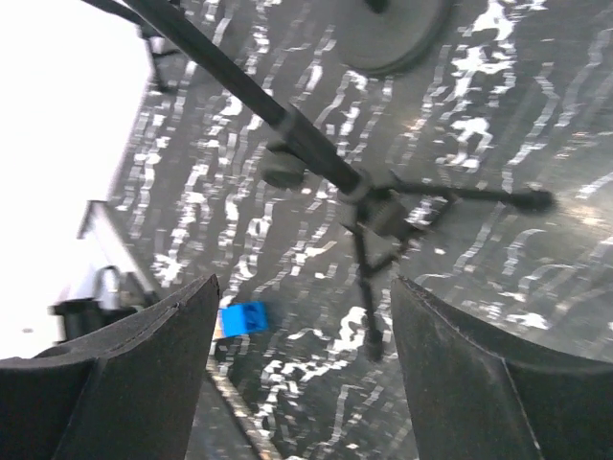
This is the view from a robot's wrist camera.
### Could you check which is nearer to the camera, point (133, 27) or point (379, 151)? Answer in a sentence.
Point (133, 27) and point (379, 151) differ in depth, and the closer of them is point (379, 151).

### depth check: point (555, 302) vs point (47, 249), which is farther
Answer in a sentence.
Between point (555, 302) and point (47, 249), the greater distance from the camera belongs to point (47, 249).

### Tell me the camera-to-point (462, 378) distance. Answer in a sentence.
Looking through the camera, point (462, 378) is about 0.081m away.

